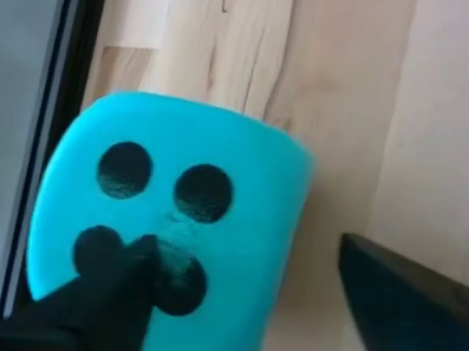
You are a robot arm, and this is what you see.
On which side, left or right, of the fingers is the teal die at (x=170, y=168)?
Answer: Left.
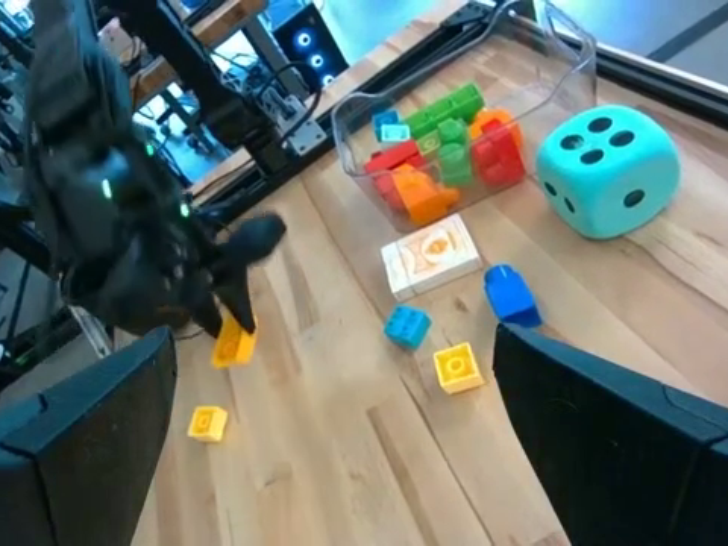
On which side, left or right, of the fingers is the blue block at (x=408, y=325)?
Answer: Right.
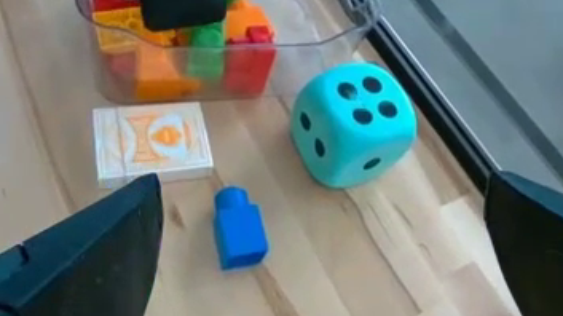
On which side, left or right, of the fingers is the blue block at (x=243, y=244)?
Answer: Left.
